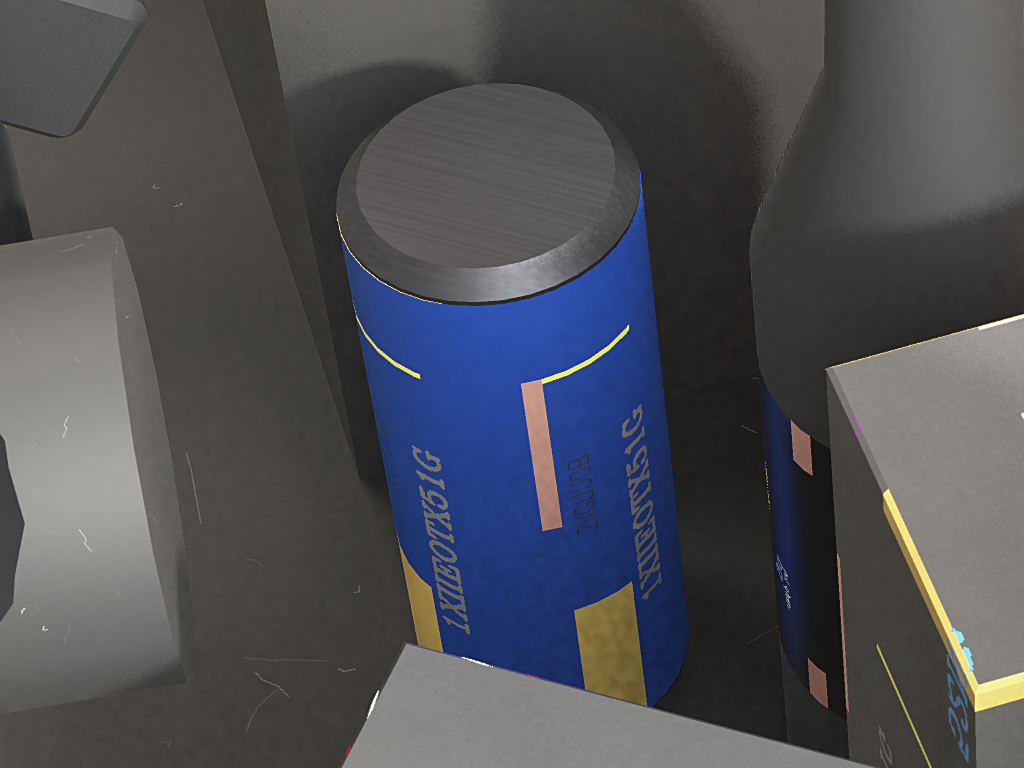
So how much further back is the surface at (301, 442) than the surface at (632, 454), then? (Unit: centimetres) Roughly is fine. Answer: The surface at (301, 442) is farther by 11 cm.
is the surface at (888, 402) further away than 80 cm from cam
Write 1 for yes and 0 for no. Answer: 0
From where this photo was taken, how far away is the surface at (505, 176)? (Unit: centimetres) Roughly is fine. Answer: It's 68 cm away.
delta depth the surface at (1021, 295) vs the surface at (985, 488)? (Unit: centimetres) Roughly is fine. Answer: Looks like 9 cm.
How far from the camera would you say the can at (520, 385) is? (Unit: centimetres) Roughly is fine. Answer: The depth is 68 cm.
